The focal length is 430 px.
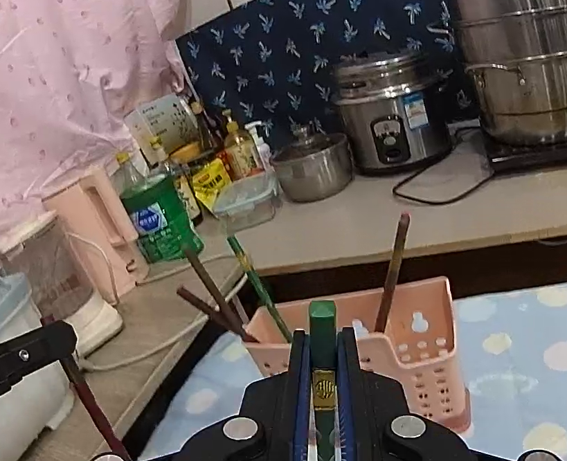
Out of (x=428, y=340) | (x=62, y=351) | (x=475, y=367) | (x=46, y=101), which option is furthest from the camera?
(x=46, y=101)

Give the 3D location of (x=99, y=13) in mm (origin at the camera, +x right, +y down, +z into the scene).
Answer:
(-502, -573, 965)

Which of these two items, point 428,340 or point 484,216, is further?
point 484,216

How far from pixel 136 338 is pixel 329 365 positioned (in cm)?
58.6

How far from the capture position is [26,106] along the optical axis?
76.7 cm

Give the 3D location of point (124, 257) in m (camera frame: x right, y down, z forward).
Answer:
(-0.312, 0.052, 0.803)

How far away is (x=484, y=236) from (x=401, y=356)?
287mm

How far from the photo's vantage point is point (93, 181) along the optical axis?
0.72 m

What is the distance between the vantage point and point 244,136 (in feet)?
3.80

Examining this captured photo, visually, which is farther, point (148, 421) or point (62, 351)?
point (148, 421)

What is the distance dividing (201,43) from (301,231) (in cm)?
75.3

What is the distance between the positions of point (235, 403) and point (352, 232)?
0.37m

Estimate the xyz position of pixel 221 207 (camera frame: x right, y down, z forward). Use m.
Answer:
(-0.135, -0.051, 0.933)

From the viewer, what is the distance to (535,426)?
1.041 ft

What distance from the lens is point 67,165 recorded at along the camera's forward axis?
0.89 m

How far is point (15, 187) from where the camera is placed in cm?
75.5

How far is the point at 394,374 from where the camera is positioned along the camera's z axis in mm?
335

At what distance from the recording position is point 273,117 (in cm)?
130.2

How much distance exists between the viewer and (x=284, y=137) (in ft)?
4.44

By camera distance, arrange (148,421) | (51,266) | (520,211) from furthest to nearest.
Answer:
(51,266), (520,211), (148,421)

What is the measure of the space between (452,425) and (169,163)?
905mm

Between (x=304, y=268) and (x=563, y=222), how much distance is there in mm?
425

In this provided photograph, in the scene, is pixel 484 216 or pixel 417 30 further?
pixel 417 30
